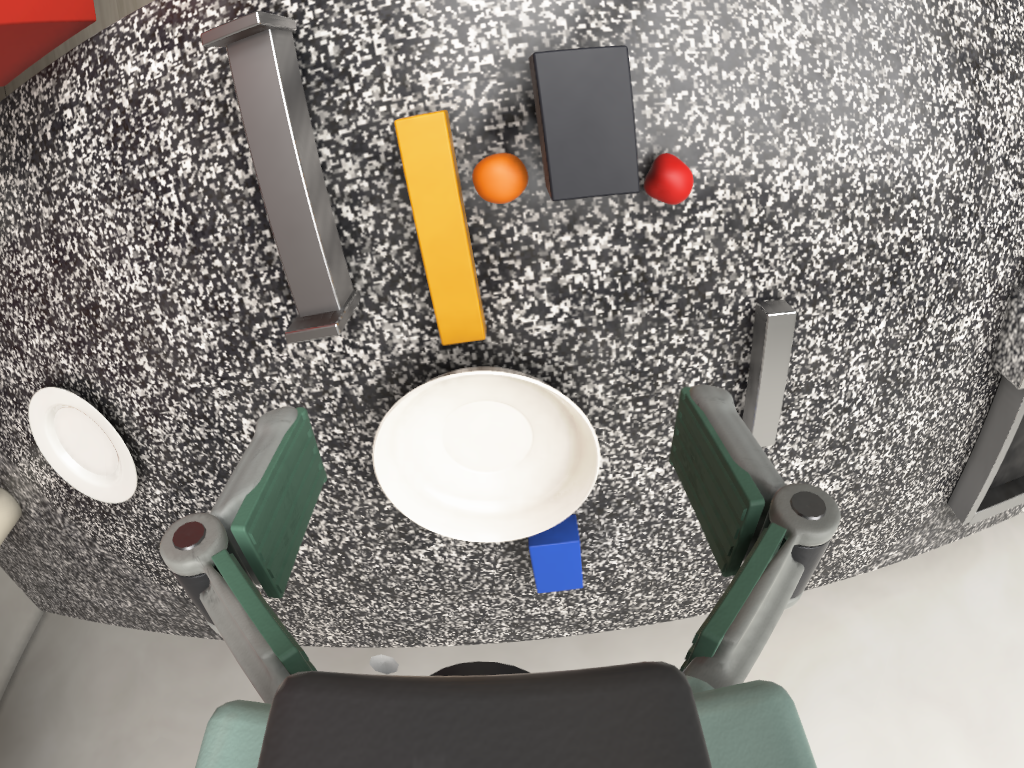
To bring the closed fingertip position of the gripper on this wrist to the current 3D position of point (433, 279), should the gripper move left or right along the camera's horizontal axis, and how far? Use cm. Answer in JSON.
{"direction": "left", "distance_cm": 5.5}

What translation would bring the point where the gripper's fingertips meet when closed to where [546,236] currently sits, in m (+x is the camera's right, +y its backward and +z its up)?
(0.031, -0.254, 0.127)

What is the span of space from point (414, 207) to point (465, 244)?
46 millimetres

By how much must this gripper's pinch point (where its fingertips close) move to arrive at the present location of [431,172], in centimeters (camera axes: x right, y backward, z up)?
(-5.1, -20.4, 16.0)

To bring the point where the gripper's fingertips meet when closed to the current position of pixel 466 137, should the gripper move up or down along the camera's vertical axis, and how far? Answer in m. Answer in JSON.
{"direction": "up", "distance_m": 0.191}

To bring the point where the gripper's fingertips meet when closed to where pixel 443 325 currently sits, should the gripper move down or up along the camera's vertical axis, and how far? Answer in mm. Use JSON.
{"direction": "up", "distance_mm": 59}

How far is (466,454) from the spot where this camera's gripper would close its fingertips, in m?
0.37

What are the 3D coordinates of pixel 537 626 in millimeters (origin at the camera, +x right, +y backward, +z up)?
(36, -685, -344)

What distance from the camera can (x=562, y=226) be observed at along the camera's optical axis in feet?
1.27

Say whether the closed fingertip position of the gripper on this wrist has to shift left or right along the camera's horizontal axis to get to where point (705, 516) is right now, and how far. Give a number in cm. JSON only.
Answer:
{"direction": "right", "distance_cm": 5.0}

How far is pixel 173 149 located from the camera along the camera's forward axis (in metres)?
0.33

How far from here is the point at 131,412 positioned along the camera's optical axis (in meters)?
0.47

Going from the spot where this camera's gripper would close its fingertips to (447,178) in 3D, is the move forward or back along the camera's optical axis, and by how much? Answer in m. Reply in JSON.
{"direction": "forward", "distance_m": 0.207}

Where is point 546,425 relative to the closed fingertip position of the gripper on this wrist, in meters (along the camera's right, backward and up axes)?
(0.036, -0.338, -0.025)

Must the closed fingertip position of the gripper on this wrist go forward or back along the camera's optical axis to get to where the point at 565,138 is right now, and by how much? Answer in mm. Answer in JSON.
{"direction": "forward", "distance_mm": 168}

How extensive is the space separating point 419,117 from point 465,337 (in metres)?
0.17

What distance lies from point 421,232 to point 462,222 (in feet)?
0.10

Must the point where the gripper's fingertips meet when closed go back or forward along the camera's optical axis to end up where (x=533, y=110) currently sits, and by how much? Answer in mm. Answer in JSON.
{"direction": "forward", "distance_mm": 202}

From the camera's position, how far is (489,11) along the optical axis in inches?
11.68

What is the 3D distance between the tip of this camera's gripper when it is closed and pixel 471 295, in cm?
27.0
